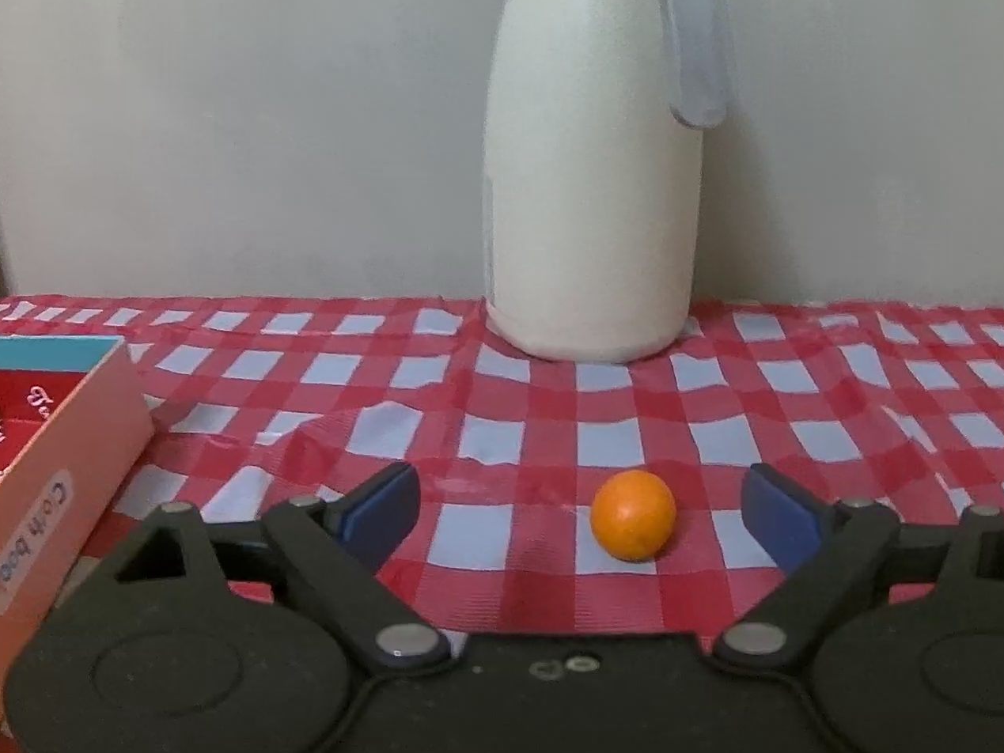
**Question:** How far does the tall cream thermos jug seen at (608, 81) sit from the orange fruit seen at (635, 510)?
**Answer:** 20 cm

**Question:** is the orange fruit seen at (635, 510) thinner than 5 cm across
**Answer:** Yes

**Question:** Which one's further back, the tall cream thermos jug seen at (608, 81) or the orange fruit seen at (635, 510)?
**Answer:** The tall cream thermos jug

